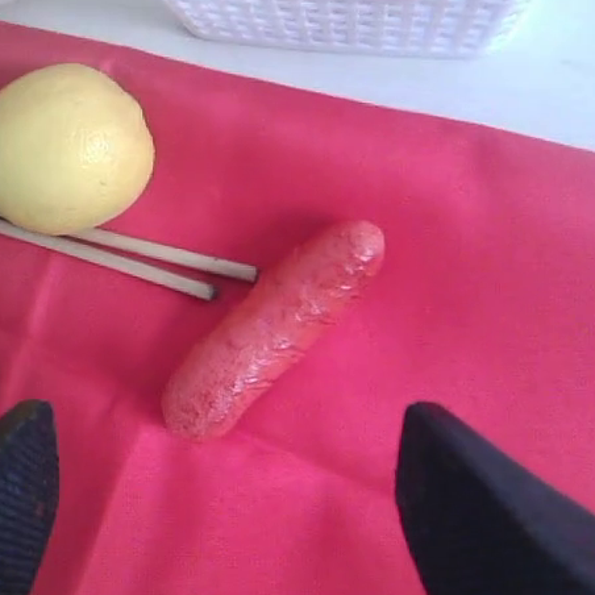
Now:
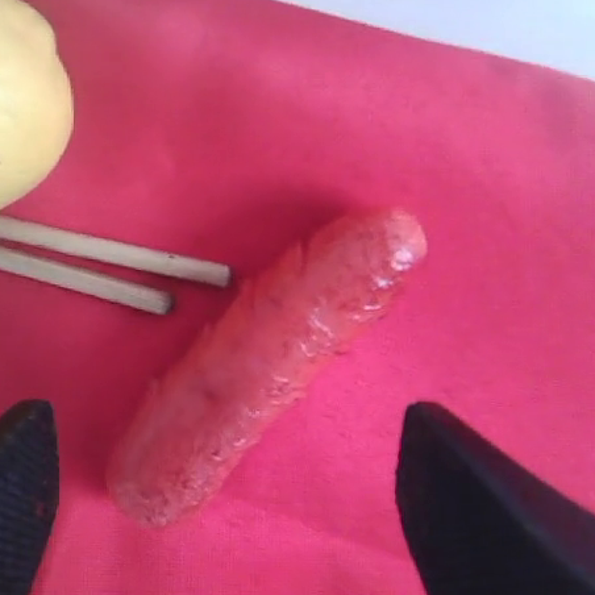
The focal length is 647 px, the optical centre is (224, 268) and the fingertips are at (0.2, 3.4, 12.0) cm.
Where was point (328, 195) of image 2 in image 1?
[322, 214]
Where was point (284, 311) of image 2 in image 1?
[282, 288]
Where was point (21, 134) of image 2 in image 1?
[120, 172]
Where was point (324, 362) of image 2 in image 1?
[312, 327]
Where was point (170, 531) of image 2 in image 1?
[203, 443]
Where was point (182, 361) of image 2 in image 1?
[216, 329]
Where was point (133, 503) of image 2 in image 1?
[176, 418]
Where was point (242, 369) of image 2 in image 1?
[253, 330]
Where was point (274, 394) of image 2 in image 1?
[276, 348]
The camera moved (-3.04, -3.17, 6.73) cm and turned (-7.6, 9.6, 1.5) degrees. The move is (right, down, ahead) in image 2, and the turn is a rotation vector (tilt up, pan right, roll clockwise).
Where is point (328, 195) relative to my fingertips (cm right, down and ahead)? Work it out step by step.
In image 1: (322, 214)
Lens distortion: small
With the camera's turn undone = (322, 214) rotated by (7.6, -9.6, -1.5) degrees = (211, 126)
Parallax in x = 211 - 328 = -117 px
Pixels from centre = 211 - 224 = -13 px
Depth = (focal length * move right - pixels from centre * move ahead) / parallax = (647 * (-3.04) - (-13) * 6.73) / (-117) = (-1966.88 - (-87.49)) / (-117) = -1879.39 / (-117) = 16.1 cm
Right of the camera = (x - centre x) * depth / focal length = (328 - 224) * 16.1 / 647 = 2.6 cm
Down from the camera = (y - centre y) * depth / focal length = (195 - 268) * 16.1 / 647 = -1.8 cm
From the fingertips = (right, down, depth) - fingertips = (2.6, -1.8, 16.1) - (0.2, 3.4, 12.0) = (2.4, -5.2, 4.1) cm
Between the fingers? no
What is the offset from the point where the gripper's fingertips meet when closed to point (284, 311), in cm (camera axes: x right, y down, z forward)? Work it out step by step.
In image 1: (282, 288)
Lens distortion: small
With the camera's turn undone = (282, 288) rotated by (7.6, -9.6, -1.5) degrees = (173, 202)
Parallax in x = 173 - 284 = -111 px
Pixels from centre = 173 - 224 = -51 px
Depth = (focal length * move right - pixels from centre * move ahead) / parallax = (647 * (-3.04) - (-51) * 6.73) / (-111) = (-1966.88 - (-343.23)) / (-111) = -1623.65 / (-111) = 14.6 cm
Right of the camera = (x - centre x) * depth / focal length = (284 - 224) * 14.6 / 647 = 1.4 cm
Down from the camera = (y - centre y) * depth / focal length = (311 - 268) * 14.6 / 647 = 1.0 cm
From the fingertips = (right, down, depth) - fingertips = (1.4, 1.0, 14.6) - (0.2, 3.4, 12.0) = (1.2, -2.4, 2.6) cm
Between the fingers? no
